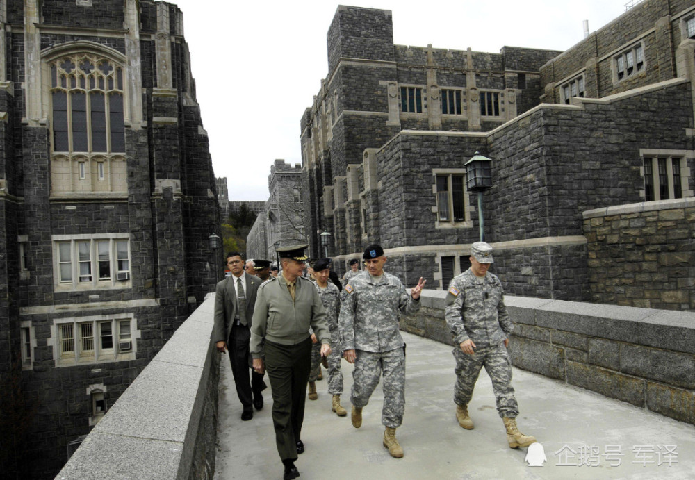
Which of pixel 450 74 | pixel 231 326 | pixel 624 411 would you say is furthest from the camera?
pixel 450 74

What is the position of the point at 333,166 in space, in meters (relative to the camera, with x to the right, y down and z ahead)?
(-0.90, -4.92, 29.80)

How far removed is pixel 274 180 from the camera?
5766cm

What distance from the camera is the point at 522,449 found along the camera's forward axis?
12.8 feet

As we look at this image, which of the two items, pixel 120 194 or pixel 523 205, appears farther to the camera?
pixel 120 194

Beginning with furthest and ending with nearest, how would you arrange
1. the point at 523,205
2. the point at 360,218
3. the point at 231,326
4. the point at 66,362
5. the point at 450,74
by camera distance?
the point at 450,74, the point at 360,218, the point at 66,362, the point at 523,205, the point at 231,326

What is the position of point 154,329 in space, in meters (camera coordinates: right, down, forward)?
(-8.29, 3.85, 19.19)

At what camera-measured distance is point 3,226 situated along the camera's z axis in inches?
671

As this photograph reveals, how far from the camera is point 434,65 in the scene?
28125mm

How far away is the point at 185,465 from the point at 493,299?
3117 mm

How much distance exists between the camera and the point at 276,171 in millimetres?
56438

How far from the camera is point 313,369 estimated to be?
608 cm

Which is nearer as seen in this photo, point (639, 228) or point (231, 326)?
point (231, 326)

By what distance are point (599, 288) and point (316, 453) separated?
39.5ft

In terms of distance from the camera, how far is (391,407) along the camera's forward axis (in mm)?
3992

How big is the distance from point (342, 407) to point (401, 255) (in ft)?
38.2

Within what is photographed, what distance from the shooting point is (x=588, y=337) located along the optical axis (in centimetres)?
521

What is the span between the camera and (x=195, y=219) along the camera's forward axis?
21.1 meters

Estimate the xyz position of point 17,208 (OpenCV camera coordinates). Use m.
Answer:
(-13.34, -1.26, 18.02)

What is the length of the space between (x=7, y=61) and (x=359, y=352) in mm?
21284

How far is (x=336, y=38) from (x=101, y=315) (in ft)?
65.7

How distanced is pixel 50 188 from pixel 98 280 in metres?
4.27

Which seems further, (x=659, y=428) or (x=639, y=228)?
(x=639, y=228)
